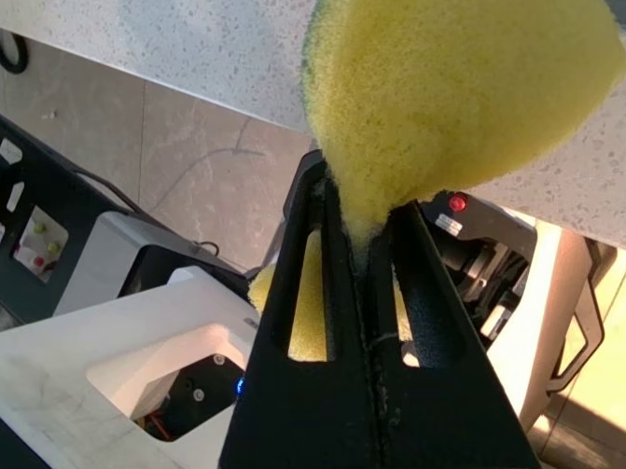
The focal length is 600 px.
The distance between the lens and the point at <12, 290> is 55.7cm.
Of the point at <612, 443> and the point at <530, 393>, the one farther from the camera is the point at <612, 443>.
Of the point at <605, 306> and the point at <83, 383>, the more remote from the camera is the point at <605, 306>.
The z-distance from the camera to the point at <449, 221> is 103.7cm.
